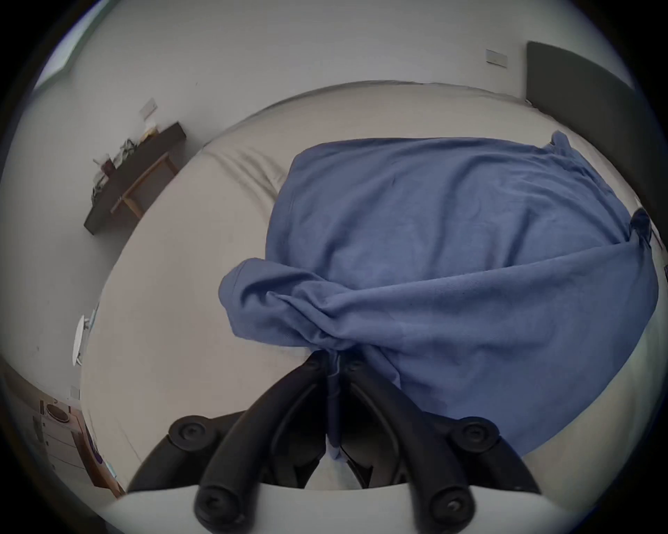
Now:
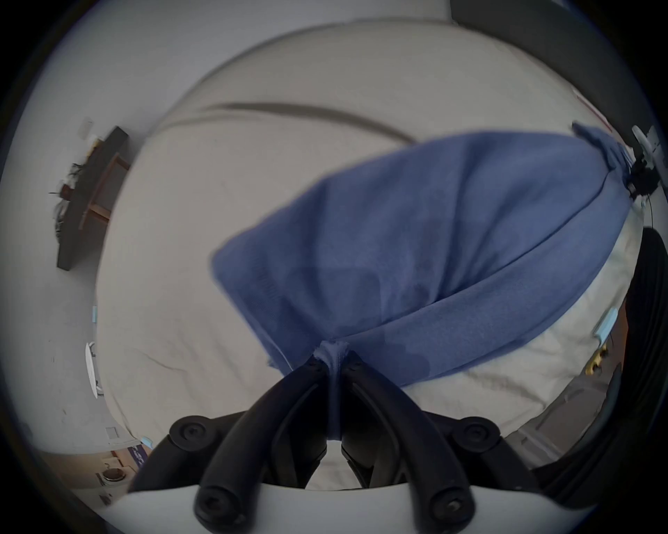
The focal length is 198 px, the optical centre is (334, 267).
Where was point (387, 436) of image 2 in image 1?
on the gripper
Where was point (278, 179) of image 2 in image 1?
hidden
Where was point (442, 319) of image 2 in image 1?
moved
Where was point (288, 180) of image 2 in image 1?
hidden
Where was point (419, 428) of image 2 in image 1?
on the gripper
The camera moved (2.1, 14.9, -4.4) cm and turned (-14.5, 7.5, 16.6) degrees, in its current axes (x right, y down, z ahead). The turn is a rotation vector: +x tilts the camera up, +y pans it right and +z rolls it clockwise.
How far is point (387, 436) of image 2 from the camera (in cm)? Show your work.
Same point in image 1: it moves with the camera, so can't triangulate
Depth by eye ≈ 5.0 cm
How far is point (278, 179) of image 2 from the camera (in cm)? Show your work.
Same point in image 1: hidden, so can't triangulate
Depth by eye ≈ 16.5 cm
